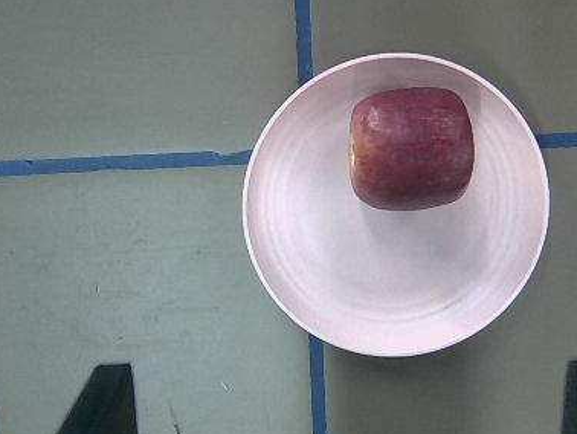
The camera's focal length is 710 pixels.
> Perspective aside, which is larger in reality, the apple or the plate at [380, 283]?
The plate.
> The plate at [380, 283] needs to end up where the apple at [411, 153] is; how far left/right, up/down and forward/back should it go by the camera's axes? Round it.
1 centimeter to the right, 8 centimeters up and 9 centimeters back.
